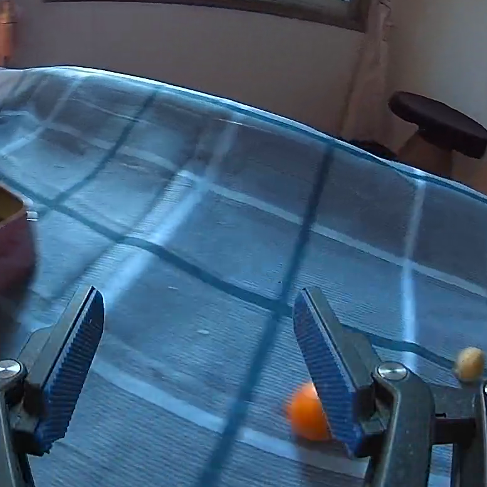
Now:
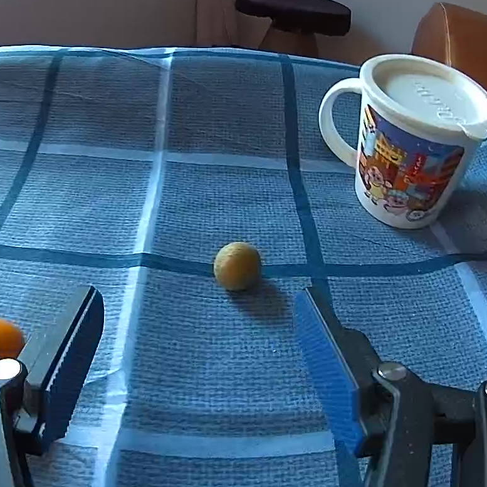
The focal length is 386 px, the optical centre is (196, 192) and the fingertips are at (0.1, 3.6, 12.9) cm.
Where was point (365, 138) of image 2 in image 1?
out of view
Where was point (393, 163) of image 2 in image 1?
out of view
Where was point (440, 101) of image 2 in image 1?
out of view
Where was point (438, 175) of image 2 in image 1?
out of view
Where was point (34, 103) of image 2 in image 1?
[307, 182]
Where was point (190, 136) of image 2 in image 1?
[429, 253]
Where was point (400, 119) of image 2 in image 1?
out of view
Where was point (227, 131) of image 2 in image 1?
[454, 256]
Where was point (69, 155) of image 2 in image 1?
[339, 241]
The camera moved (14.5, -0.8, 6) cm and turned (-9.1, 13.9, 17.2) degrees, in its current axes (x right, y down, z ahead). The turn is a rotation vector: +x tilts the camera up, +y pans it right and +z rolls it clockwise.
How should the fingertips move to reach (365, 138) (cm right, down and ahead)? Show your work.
Same point in image 1: out of view, so can't triangulate
Depth by eye ≈ 23.4 cm
Right of the camera ≈ 11.1 cm
Down from the camera ≈ -3.6 cm
Offset = (right, down, depth) - fingertips = (11.1, -3.6, 23.4) - (0.1, 3.6, 12.9) = (11.0, -7.2, 10.5) cm
Between the fingers? no
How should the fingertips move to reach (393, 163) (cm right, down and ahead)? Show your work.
Same point in image 1: out of view, so can't triangulate
Depth by eye ≈ 21.5 cm
Right of the camera ≈ 12.2 cm
Down from the camera ≈ -1.8 cm
Offset = (right, down, depth) - fingertips = (12.2, -1.8, 21.5) - (0.1, 3.6, 12.9) = (12.1, -5.4, 8.6) cm
Between the fingers? no
